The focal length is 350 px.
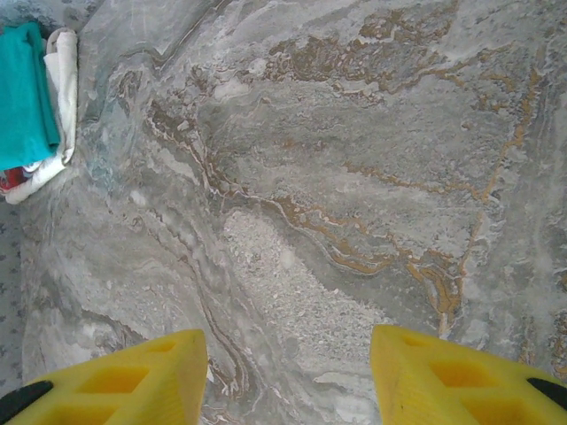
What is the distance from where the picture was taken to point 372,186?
18.5 cm

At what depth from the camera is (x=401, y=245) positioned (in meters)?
0.174

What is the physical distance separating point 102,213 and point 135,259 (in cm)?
9.2

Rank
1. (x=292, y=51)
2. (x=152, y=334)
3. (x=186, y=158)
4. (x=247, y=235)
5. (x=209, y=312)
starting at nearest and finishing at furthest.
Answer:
(x=292, y=51)
(x=247, y=235)
(x=209, y=312)
(x=186, y=158)
(x=152, y=334)

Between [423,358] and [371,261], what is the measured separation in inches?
4.50

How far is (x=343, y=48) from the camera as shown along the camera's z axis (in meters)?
0.199

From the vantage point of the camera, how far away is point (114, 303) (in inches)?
14.76

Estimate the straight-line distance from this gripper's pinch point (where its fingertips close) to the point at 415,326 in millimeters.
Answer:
100

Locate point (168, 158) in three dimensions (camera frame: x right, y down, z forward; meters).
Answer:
(-0.105, -0.049, 0.313)

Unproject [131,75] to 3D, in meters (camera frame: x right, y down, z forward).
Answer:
(-0.162, -0.145, 0.364)

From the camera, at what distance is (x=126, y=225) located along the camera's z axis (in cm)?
36.3

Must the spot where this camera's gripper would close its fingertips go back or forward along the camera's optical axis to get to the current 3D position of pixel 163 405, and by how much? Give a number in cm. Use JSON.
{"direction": "back", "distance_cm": 2.8}

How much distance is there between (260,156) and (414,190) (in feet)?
0.358

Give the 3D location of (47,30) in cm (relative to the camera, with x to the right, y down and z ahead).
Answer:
(-34.7, -26.7, 50.1)

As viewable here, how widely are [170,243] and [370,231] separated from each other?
0.632 feet

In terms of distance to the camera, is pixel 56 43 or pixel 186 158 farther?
pixel 56 43

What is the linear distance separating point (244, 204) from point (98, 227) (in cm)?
24.9

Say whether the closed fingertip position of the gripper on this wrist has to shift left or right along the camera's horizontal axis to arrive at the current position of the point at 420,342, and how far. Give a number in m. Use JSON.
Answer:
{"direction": "right", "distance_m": 0.030}

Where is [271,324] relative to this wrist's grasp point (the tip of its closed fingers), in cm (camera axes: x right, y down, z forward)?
(-1.0, 3.8, 13.5)

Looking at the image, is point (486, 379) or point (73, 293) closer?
point (486, 379)

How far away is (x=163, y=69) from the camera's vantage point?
0.323 meters

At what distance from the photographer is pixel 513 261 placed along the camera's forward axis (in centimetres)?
14.3

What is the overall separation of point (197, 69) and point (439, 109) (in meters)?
0.206

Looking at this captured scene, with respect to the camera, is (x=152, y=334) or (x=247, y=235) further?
(x=152, y=334)

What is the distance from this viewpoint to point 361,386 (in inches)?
7.32

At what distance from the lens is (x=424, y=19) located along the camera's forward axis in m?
0.169

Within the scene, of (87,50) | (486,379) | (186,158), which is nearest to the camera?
(486,379)
